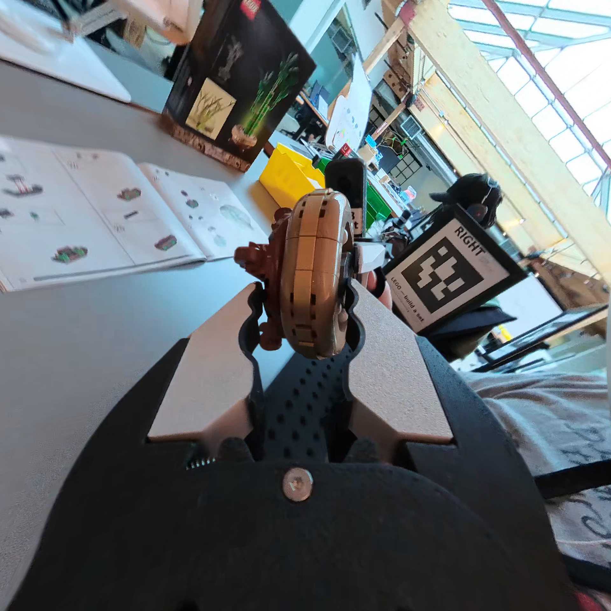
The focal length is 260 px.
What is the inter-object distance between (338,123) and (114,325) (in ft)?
4.904

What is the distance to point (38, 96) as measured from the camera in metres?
0.311

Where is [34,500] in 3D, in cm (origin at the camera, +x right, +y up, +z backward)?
(-15.2, -10.9, -14.4)

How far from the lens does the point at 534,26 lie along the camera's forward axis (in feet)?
15.188

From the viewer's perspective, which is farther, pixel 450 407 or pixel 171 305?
pixel 171 305

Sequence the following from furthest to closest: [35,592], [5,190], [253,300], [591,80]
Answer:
[591,80], [5,190], [253,300], [35,592]

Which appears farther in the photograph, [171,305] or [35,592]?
[171,305]

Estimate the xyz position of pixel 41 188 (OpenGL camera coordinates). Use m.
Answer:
(-0.256, 0.114, -0.249)

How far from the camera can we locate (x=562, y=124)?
16.008 ft

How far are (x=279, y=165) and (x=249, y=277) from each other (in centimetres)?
37.8

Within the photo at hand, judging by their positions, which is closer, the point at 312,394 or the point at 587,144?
the point at 312,394

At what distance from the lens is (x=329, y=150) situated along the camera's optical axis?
1.354 metres

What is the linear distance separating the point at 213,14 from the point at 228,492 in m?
0.613

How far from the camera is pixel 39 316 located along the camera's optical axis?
0.192 metres

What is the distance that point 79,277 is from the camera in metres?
0.227

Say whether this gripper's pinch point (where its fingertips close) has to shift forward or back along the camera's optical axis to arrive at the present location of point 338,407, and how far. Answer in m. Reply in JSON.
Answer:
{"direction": "forward", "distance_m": 0.192}

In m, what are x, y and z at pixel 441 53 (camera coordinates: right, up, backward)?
(2.617, 4.863, -4.943)

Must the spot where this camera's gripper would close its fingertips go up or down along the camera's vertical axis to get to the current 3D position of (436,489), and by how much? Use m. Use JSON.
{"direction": "down", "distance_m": 0.050}

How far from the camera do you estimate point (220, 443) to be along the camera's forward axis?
0.217 feet

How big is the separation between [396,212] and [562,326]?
1.507m

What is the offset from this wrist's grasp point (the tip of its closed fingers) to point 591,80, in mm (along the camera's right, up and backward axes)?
(5030, 3956, -4362)

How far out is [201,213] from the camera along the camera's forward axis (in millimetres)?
408

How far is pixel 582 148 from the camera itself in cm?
486.7

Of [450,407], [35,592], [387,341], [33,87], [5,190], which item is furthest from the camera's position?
[33,87]

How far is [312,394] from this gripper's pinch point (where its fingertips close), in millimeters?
212

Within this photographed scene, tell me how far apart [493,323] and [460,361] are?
430mm

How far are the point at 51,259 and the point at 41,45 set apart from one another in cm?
38.1
